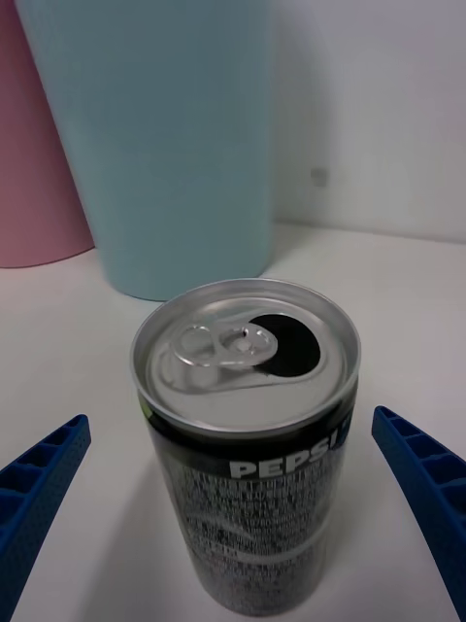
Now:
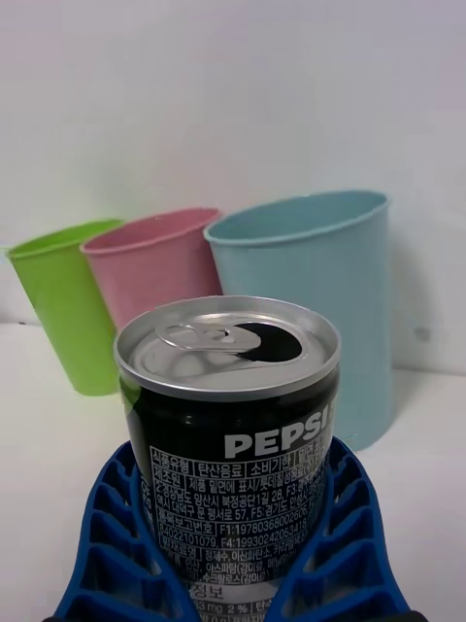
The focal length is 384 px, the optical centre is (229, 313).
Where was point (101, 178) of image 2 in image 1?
out of view
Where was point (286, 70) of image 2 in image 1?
out of view
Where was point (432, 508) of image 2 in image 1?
hidden
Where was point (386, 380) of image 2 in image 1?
[259, 204]
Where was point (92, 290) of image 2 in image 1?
out of view
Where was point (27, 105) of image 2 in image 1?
out of view
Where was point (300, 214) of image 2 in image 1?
out of view
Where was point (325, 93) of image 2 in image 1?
out of view
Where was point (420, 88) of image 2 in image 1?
out of view
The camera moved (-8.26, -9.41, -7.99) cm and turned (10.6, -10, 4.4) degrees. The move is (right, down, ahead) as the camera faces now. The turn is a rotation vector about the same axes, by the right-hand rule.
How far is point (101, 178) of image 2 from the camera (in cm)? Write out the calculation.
In image 1: out of view, so can't triangulate
Depth by eye ≈ 57.4 cm
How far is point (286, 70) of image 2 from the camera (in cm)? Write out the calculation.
In image 1: out of view, so can't triangulate
Depth by eye ≈ 38.2 cm
